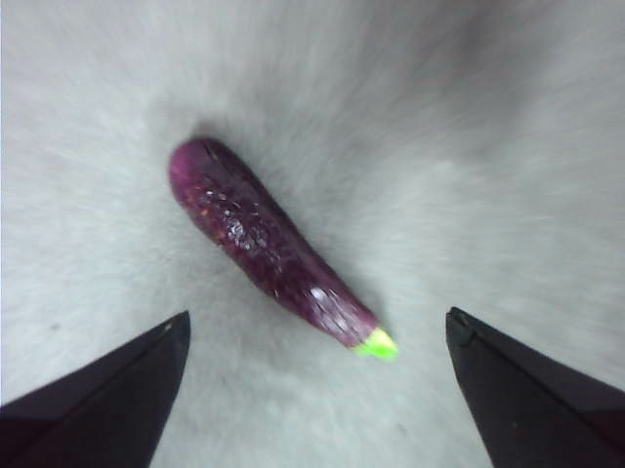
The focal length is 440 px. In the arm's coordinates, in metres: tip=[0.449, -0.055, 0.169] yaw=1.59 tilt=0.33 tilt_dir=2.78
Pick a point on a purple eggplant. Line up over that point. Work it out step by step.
Purple eggplant: pixel (268, 253)
Spot straight below the gripper: (294, 272)
Gap right in the picture ~ -0.014 m
Gap up in the picture ~ 0.011 m
Picture right, in the arm's axes = (cos(yaw), sin(yaw)) = (cos(1.59), sin(1.59)) = (-0.019, 1.000)
Picture up, in the arm's axes = (-sin(yaw), cos(yaw)) = (-1.000, -0.019)
Move = gap right * picture right + gap up * picture up = -0.014 * (-0.019, 1.000) + 0.011 * (-1.000, -0.019) = (-0.011, -0.014) m
Goal = tip + move = (0.449, -0.055) + (-0.011, -0.014) = (0.438, -0.069) m
Distance to move = sqrt((-0.011)**2 + (-0.014)**2) = 0.018 m
Lined up before moving (within 0.02 m)? 0.018 < 0.02, so yes
